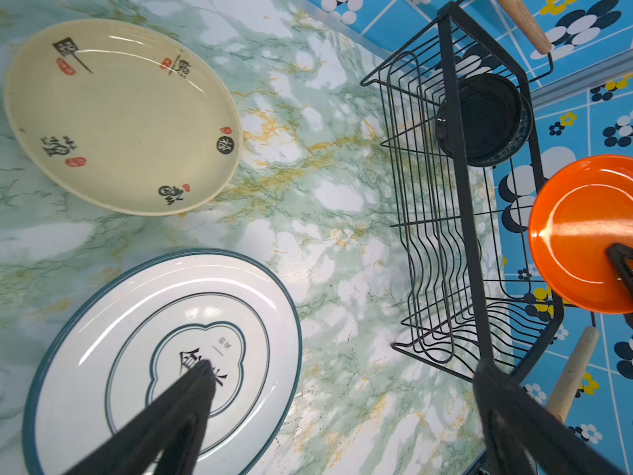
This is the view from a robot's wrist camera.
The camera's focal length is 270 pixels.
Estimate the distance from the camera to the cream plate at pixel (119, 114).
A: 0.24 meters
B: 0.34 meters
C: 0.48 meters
A: 0.24 meters
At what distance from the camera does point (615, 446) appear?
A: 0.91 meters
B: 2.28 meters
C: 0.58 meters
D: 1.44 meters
C: 0.58 meters
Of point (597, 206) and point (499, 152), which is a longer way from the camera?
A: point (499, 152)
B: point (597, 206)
A: point (499, 152)
